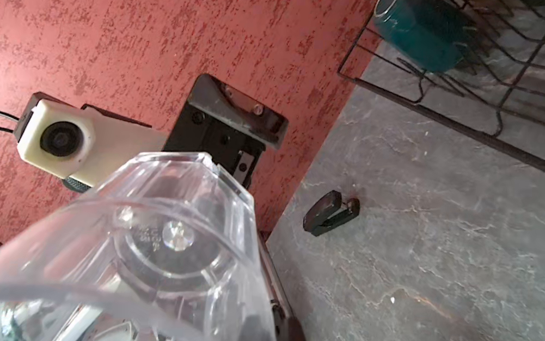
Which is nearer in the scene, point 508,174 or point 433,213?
point 508,174

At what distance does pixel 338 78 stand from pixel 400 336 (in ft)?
1.618

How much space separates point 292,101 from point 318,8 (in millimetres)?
181

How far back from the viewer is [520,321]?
344 mm

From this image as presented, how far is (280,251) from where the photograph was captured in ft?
2.415

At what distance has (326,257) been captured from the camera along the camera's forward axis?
2.006 ft

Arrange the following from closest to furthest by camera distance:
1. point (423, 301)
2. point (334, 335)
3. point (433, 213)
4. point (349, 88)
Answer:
1. point (423, 301)
2. point (433, 213)
3. point (334, 335)
4. point (349, 88)

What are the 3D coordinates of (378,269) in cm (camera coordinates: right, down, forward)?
(14.0, 12.0, 50.5)

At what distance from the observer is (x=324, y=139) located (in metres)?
0.825

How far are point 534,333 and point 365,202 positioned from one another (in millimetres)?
272

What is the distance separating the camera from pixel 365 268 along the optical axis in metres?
0.526

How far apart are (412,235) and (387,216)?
5.3 cm

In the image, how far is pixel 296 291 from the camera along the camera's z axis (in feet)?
2.124

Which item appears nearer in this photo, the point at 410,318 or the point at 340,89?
the point at 410,318

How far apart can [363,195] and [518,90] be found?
0.249 metres

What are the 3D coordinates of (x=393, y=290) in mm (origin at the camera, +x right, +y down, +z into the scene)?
(150, 136, 473)

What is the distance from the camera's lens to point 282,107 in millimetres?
768

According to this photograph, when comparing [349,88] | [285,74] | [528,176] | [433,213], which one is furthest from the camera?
[349,88]

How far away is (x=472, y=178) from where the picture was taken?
43.2cm

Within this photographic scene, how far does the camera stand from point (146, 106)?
27.32 inches

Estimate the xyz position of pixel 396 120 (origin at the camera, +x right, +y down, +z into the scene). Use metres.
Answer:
(0.196, -0.076, 0.581)

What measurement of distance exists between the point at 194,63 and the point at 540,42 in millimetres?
536
